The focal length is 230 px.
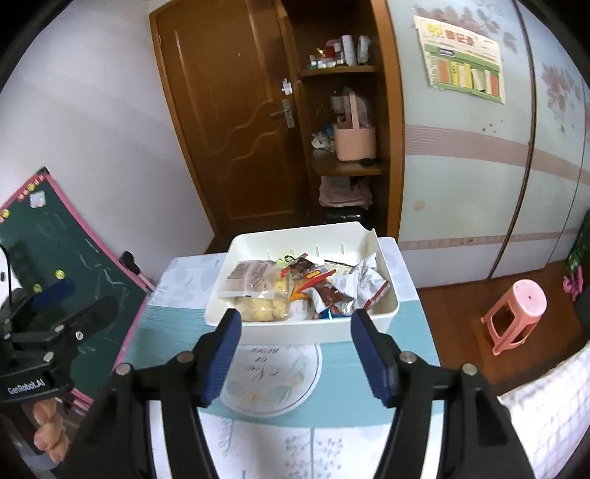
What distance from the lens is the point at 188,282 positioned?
21.77 inches

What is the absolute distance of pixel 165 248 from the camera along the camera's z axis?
1.229m

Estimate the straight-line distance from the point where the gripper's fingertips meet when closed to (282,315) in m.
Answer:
0.268

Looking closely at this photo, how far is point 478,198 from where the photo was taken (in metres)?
0.751

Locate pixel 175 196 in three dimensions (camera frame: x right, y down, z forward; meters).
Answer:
(-0.808, -0.383, 1.330)

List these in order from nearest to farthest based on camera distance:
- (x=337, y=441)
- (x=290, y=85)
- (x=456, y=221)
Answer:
1. (x=337, y=441)
2. (x=456, y=221)
3. (x=290, y=85)

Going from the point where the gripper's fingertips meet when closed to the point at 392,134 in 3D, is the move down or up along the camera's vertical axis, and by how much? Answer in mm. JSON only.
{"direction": "up", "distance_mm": 446}

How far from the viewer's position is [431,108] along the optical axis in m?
0.565

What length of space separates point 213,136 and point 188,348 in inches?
54.38

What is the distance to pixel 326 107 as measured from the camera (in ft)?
3.661

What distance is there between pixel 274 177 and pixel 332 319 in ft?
4.389

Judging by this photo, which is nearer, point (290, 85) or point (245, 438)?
point (245, 438)

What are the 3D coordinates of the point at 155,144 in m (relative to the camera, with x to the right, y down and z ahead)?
(-0.872, -0.677, 1.080)

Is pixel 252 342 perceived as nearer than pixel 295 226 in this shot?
Yes

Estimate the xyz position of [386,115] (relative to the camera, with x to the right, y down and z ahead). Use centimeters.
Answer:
(31.0, -47.5, 62.2)

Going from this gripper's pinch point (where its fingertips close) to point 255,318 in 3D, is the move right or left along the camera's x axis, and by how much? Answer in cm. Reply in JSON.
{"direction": "left", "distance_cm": 7.2}

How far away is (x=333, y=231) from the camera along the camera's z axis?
19.35 inches

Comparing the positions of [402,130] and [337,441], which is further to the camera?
[402,130]

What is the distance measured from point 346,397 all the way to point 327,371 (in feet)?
0.182

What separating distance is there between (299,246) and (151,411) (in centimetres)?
49.0

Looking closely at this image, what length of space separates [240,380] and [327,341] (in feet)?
0.542

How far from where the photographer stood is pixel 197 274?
57.1 cm

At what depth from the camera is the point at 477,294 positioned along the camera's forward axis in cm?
102.1

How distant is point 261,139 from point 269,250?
1.073 meters

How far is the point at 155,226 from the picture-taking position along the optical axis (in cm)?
114.0

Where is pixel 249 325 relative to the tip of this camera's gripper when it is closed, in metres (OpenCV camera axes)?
(-0.071, 0.072, 0.195)

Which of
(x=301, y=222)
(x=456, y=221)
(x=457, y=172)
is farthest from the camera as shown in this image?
(x=301, y=222)
